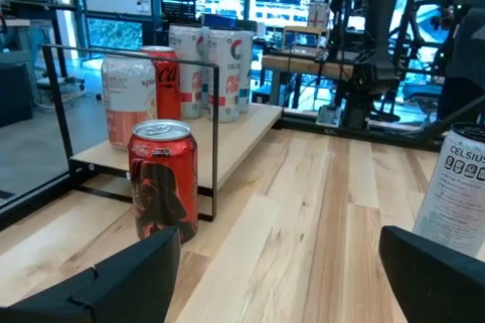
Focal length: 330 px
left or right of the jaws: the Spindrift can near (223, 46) left
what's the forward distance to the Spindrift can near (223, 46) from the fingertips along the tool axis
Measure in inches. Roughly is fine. 17 inches
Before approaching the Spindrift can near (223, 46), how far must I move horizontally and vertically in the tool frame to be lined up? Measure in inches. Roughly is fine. 2 inches to the left, then 3 inches up
